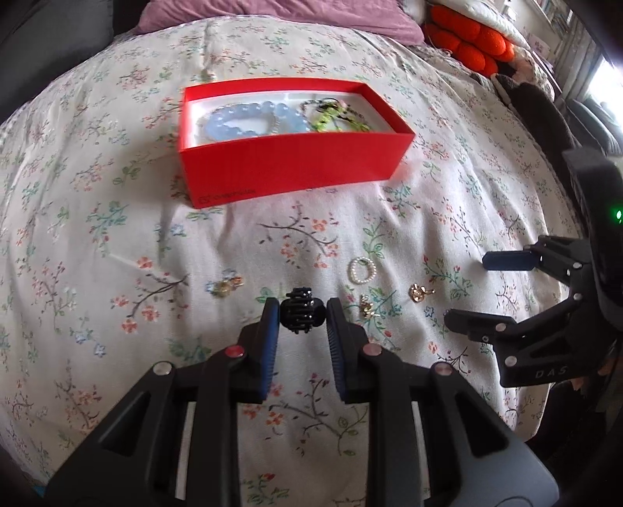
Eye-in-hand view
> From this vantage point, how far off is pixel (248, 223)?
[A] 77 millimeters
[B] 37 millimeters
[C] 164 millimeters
C
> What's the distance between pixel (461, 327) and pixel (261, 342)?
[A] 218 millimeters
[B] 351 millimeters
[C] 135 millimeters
C
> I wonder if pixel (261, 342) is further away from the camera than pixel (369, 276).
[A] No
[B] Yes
A
